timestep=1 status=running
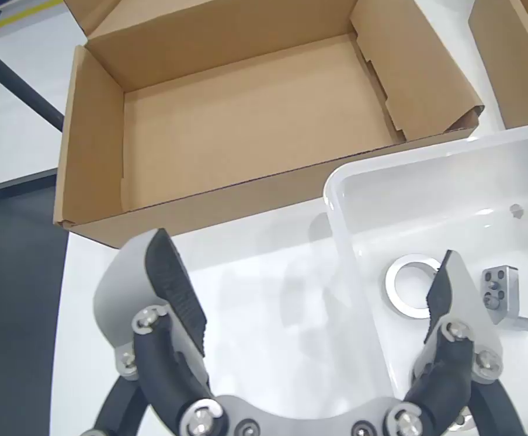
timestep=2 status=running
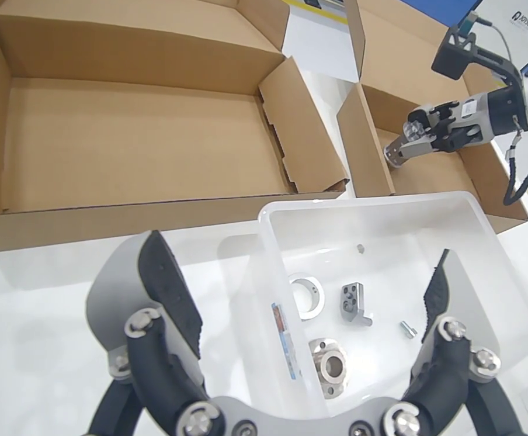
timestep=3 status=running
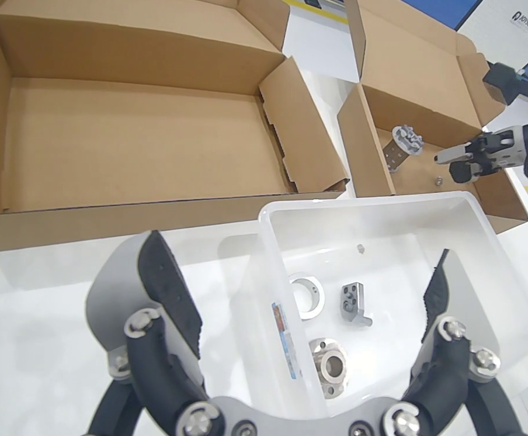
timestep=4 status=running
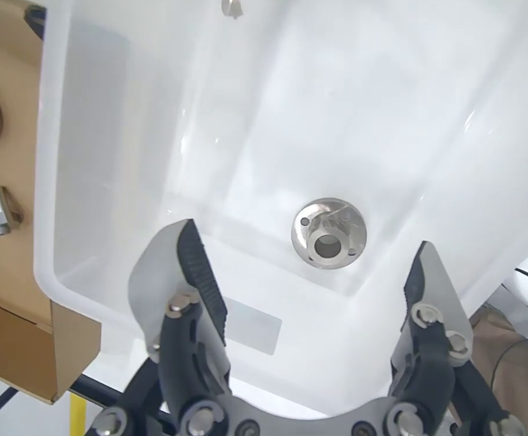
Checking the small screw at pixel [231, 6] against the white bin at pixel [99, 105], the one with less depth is the white bin.
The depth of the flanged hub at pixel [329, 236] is 0.19 m.
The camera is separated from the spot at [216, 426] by 0.06 m.
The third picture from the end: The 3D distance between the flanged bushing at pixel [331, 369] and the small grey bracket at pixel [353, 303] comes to 0.07 m.
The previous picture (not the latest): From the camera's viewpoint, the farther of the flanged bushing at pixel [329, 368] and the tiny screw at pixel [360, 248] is the tiny screw.
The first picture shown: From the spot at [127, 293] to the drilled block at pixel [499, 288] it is 0.23 m.
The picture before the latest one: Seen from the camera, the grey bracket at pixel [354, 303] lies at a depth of 0.29 m.
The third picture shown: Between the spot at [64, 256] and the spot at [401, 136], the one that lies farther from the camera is the spot at [401, 136].
